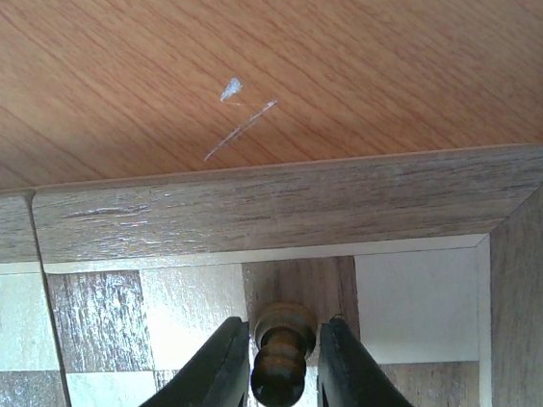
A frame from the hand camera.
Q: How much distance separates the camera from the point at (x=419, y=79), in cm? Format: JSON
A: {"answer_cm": 11.0}
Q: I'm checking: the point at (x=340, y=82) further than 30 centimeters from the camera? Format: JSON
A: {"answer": false}
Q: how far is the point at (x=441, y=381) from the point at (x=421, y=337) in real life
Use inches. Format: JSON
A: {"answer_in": 0.5}
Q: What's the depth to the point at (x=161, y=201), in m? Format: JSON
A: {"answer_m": 0.101}
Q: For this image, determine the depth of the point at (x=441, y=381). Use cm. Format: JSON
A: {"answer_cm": 9.8}
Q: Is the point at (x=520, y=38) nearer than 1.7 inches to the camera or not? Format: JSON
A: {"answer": false}
